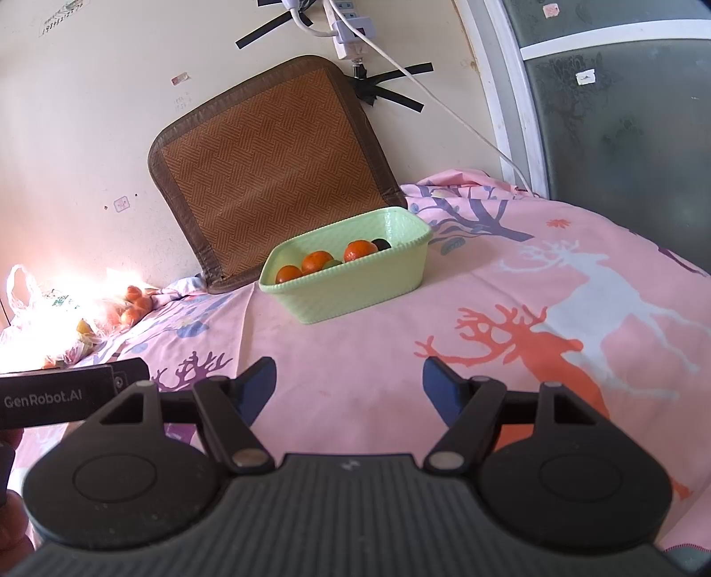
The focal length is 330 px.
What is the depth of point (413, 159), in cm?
59.0
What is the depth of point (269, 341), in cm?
31.5
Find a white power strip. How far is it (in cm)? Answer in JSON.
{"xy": [351, 51], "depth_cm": 46.0}
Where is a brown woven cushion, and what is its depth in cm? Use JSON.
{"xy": [282, 157], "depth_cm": 53.4}
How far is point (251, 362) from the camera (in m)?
0.290
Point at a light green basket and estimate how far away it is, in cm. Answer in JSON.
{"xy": [354, 285], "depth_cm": 29.8}
